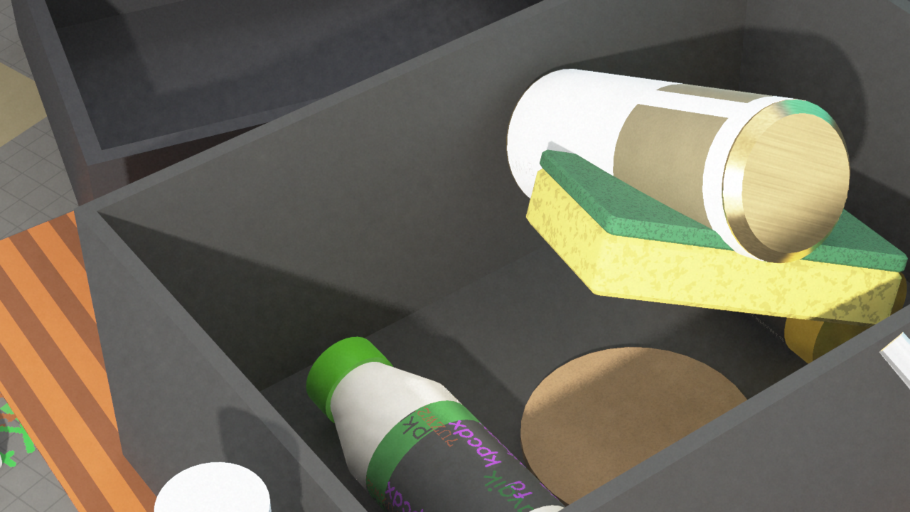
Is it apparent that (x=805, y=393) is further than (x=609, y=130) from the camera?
No

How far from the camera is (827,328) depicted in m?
0.696

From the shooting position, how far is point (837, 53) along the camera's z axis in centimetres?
73.7

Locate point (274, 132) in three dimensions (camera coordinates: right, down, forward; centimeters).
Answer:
(-6.2, -4.2, 65.0)

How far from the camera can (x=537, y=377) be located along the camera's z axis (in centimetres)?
72.4

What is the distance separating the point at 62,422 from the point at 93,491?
3.8 cm

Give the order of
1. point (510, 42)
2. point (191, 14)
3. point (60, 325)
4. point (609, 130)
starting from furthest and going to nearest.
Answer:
1. point (191, 14)
2. point (60, 325)
3. point (510, 42)
4. point (609, 130)

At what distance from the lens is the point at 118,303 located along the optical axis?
62.4 cm

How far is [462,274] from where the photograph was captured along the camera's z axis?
0.756 m

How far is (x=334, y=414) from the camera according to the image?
26.67 inches

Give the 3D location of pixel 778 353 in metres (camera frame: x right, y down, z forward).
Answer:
(0.124, 0.037, 0.731)

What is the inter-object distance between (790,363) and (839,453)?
0.433ft

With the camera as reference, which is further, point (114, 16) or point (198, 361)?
point (114, 16)

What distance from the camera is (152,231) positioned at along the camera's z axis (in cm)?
64.1

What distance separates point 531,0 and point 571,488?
30.0 centimetres

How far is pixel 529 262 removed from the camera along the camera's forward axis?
0.771 meters

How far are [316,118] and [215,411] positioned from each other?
0.123 meters
